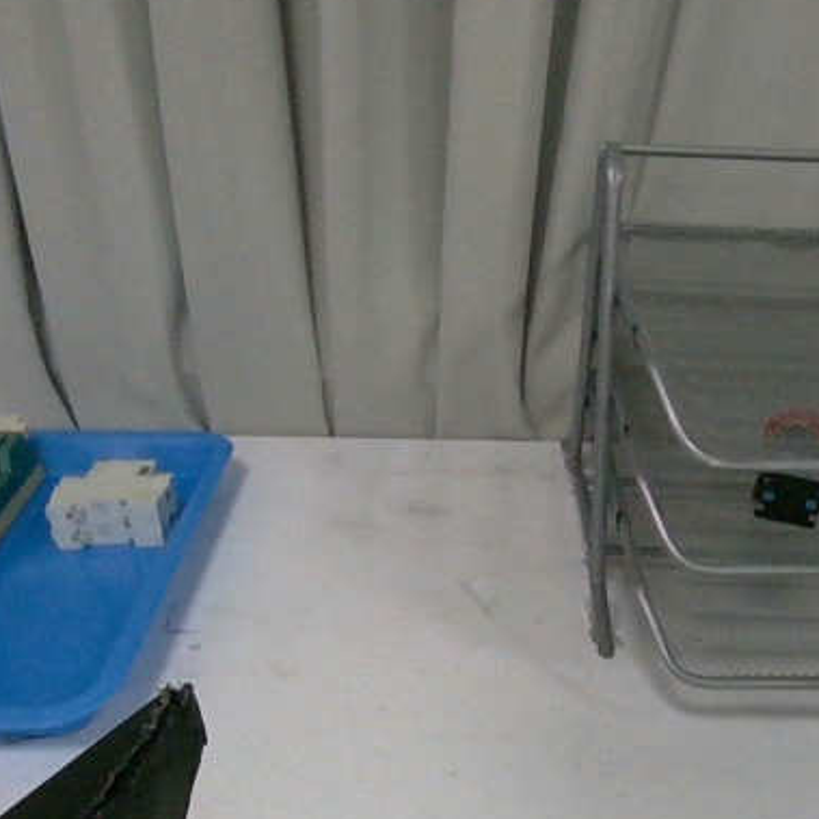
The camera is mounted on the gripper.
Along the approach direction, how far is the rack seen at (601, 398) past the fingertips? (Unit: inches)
15 in
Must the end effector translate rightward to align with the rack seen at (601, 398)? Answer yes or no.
Yes
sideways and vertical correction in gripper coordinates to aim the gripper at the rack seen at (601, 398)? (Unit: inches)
3 in right, then 5 in down
